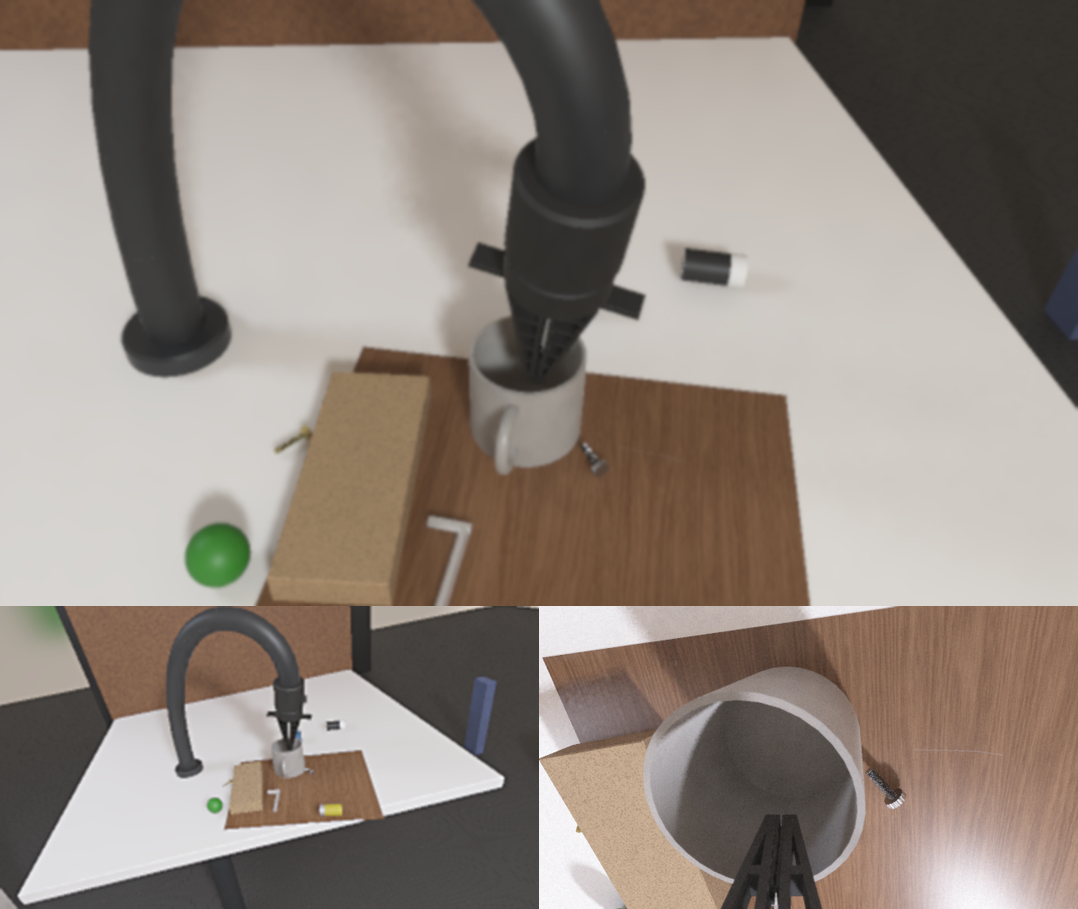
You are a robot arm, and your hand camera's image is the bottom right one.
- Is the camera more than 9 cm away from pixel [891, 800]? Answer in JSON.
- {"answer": true}
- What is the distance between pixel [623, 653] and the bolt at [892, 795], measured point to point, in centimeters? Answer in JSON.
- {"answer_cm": 19.1}
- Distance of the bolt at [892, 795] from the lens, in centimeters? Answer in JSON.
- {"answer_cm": 18.3}
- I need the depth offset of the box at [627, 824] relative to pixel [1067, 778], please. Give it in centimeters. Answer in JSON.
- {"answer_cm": 2.8}
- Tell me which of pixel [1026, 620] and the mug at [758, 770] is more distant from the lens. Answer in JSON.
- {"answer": "mug at [758, 770]"}
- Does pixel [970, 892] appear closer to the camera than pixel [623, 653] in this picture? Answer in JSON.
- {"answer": false}
